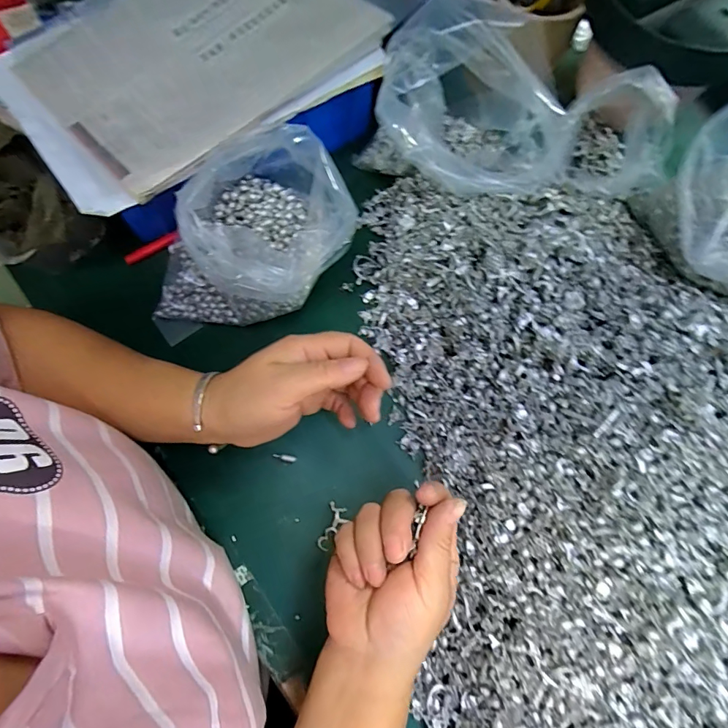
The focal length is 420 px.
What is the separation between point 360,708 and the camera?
0.228 meters

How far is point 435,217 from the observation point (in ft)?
1.322

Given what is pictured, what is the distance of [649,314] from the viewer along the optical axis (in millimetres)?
314

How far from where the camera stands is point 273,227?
37.4 cm

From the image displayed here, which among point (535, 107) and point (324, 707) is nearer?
point (324, 707)

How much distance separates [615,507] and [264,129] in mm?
389

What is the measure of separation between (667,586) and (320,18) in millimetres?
508

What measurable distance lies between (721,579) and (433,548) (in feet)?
0.560

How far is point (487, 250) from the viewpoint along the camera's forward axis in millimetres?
350

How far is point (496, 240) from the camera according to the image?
1.146 ft

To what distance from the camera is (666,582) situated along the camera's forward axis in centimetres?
25.7

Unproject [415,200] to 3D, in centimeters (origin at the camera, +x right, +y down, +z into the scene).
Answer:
(5.0, -16.1, 42.6)

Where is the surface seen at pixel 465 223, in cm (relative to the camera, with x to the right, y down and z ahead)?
(8.6, -12.1, 37.3)

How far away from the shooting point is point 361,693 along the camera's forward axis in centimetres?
23.0

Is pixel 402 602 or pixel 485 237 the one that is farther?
pixel 485 237

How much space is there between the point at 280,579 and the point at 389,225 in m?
0.345

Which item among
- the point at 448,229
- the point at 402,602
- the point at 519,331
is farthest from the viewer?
the point at 448,229

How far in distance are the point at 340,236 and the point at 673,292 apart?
0.842 feet

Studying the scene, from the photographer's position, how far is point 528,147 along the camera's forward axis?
1.229ft

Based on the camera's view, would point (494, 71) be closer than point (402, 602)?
No

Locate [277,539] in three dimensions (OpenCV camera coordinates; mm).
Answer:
(-72, 146, 337)

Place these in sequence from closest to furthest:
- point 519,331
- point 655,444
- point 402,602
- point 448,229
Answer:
point 402,602 < point 655,444 < point 519,331 < point 448,229

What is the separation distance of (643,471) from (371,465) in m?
0.195
